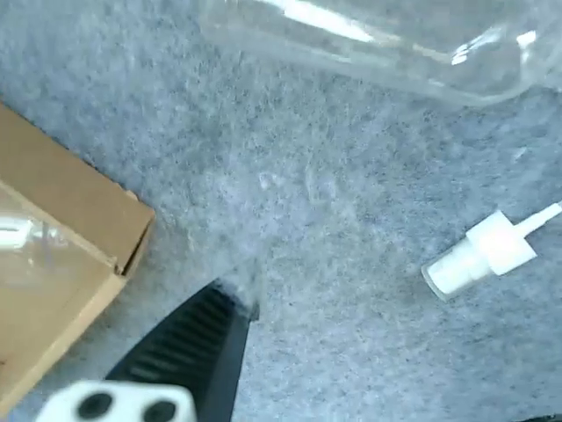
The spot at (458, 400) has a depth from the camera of 234 millimetres.
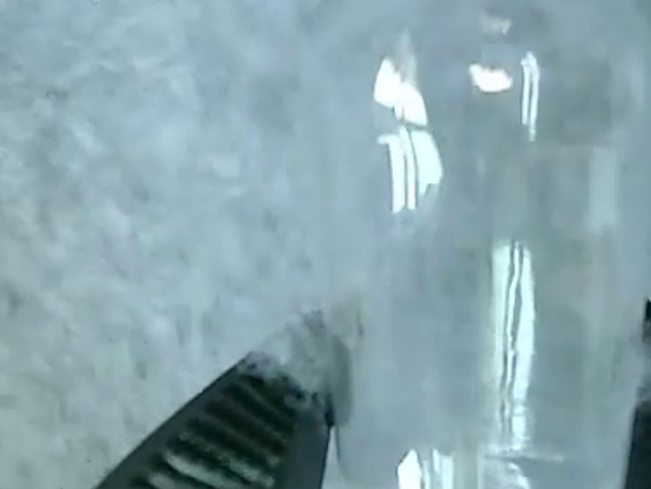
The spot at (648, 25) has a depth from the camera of 115 millimetres.
